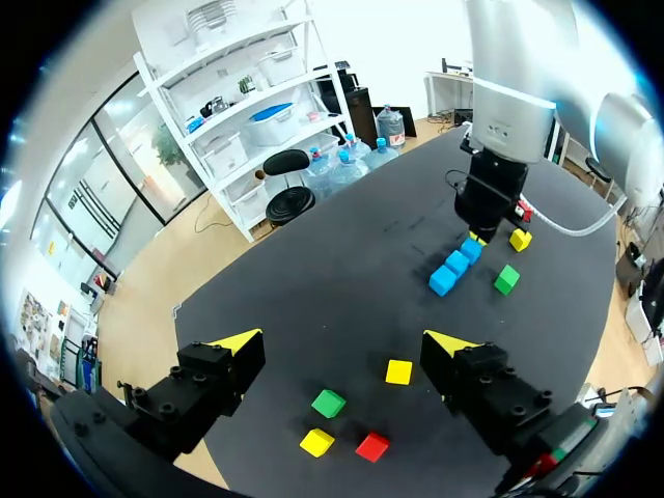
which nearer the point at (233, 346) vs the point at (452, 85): The point at (233, 346).
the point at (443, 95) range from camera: 2.13m.
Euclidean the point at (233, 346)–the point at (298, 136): 1.56m.
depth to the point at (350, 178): 1.26m.
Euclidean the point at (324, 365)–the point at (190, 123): 1.42m.
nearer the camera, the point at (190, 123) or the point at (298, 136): The point at (190, 123).
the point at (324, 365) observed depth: 0.29m.
